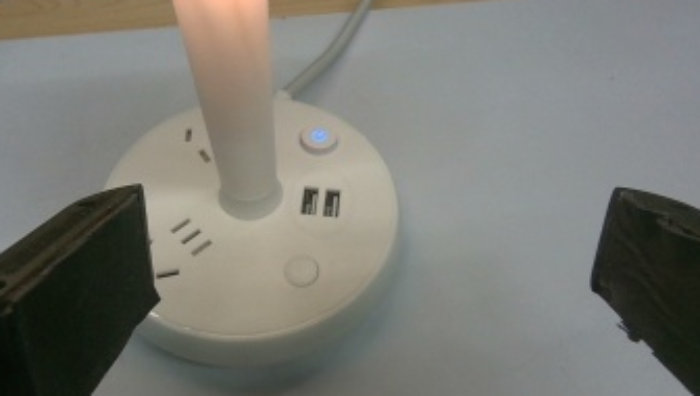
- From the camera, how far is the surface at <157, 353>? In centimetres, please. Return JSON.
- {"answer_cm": 17}
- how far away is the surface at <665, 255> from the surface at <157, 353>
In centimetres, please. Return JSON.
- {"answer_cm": 16}
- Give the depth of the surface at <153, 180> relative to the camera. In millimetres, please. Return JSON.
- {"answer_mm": 176}
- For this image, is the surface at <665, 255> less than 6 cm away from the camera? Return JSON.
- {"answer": false}
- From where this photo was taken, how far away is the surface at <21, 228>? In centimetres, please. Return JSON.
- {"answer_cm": 19}
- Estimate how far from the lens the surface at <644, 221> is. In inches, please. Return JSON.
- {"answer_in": 3}
